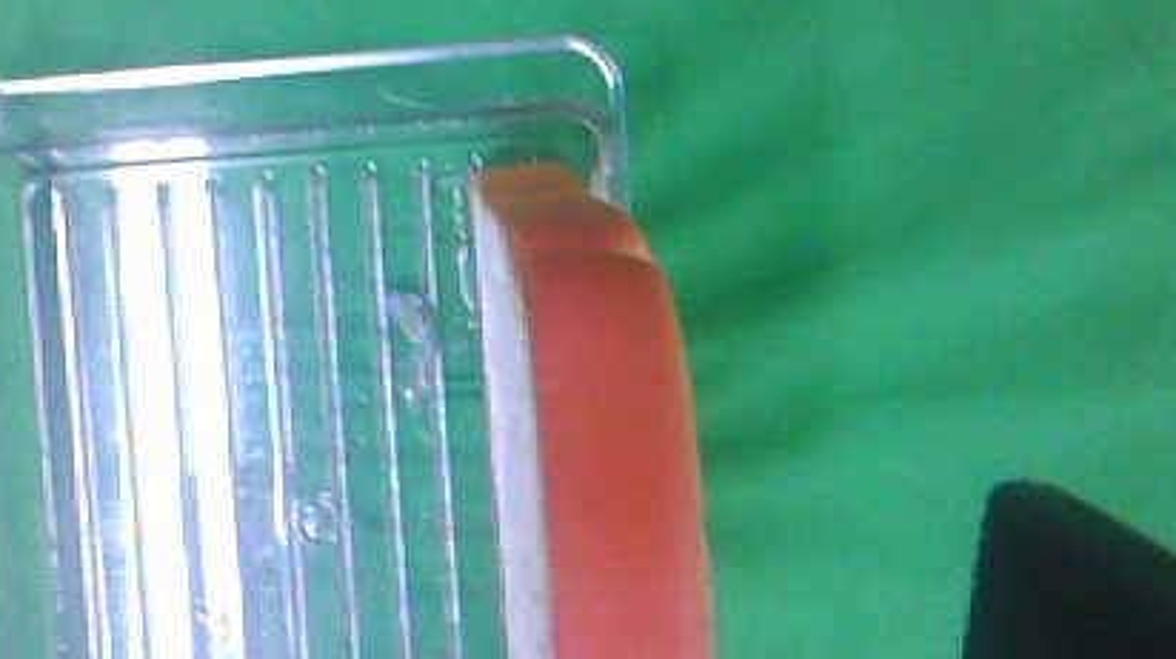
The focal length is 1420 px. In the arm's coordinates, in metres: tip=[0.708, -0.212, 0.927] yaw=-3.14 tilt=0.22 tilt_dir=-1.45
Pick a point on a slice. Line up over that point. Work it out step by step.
Slice: pixel (609, 606)
Going straight down, the gripper lands at: (424, 260)
Error right in the image ≈ 0.021 m
Error up in the image ≈ -0.015 m
Image right, in the arm's axes = (cos(yaw), sin(yaw)) = (cos(-3.14), sin(-3.14)) = (-1.000, -0.002)
Image up, in the arm's axes = (-sin(yaw), cos(yaw)) = (0.002, -1.000)
Move = error right × image right + error up × image up = 0.021 × (-1.000, -0.002) + (-0.015) × (0.002, -1.000) = (-0.021, 0.015) m
Target = tip + move = (0.708, -0.212) + (-0.021, 0.015) = (0.687, -0.197) m
Distance to move = √((-0.021)² + 0.015²) = 0.026 m
Lined up before the move (within 0.02 m)? 0.026 ≥ 0.02, so no
